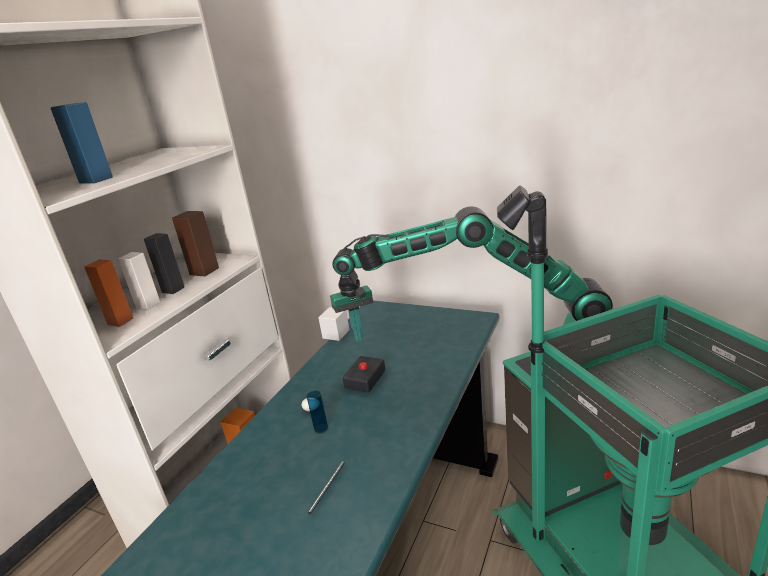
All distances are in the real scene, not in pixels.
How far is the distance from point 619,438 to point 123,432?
1.278 m

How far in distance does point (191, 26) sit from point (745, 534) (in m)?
2.559

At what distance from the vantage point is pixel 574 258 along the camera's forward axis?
205.0cm

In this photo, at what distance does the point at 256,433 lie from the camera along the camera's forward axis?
1624 mm

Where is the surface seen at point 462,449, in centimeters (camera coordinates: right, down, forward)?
(35.3, 72.7, 232.7)

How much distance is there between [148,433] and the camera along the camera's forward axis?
1.425m

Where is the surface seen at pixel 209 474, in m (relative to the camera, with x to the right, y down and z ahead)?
(-0.502, 0.536, 1.487)

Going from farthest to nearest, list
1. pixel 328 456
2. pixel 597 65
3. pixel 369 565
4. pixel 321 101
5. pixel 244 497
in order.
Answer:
pixel 321 101, pixel 597 65, pixel 328 456, pixel 244 497, pixel 369 565

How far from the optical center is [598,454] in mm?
1792

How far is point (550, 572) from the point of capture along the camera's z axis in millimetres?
1716

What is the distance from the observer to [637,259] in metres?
1.951

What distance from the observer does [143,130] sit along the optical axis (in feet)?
5.547

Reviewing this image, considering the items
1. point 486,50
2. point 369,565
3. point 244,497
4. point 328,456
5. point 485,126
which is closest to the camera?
point 369,565

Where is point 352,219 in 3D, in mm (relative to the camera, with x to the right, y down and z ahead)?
(-147, -319, 2407)

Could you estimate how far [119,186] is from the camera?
1290mm

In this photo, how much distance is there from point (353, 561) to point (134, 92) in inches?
59.77

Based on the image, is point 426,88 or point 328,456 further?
point 426,88

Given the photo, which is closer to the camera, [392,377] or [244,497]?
[244,497]

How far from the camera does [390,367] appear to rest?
1.860 metres

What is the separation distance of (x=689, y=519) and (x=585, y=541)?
57.5cm

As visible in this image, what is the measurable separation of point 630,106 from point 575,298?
0.699m

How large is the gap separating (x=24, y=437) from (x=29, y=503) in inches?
11.74

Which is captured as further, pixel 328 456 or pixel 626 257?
pixel 626 257
